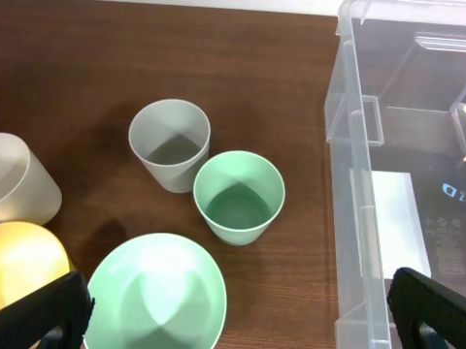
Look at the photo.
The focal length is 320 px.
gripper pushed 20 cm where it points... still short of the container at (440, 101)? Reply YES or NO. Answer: YES.
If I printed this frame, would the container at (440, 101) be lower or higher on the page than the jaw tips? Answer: Higher.
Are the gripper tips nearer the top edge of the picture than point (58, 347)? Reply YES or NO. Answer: YES.
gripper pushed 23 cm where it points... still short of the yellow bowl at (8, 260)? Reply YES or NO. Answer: NO.
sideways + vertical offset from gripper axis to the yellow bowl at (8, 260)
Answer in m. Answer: Left: 0.235 m / down: 0.142 m.
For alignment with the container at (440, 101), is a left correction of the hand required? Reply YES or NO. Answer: NO.
